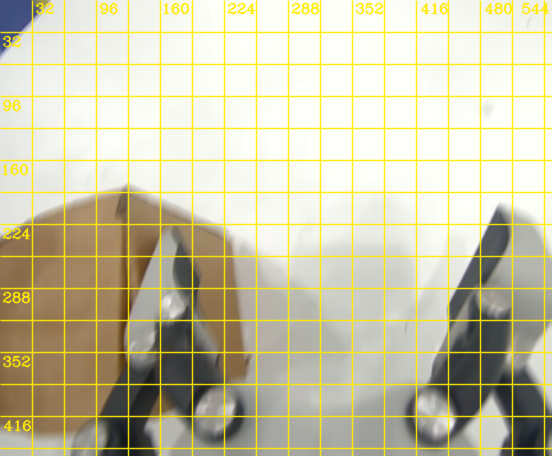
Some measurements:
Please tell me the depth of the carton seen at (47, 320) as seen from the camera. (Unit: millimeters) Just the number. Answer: 118
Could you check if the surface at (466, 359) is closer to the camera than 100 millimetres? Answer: yes
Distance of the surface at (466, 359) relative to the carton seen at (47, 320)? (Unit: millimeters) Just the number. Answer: 138
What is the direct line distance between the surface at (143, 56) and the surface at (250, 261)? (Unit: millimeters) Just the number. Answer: 234
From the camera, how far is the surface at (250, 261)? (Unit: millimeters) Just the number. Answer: 189
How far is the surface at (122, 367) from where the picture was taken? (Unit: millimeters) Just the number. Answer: 102
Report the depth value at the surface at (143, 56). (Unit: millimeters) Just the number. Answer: 285
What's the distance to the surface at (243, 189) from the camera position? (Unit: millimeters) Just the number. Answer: 206
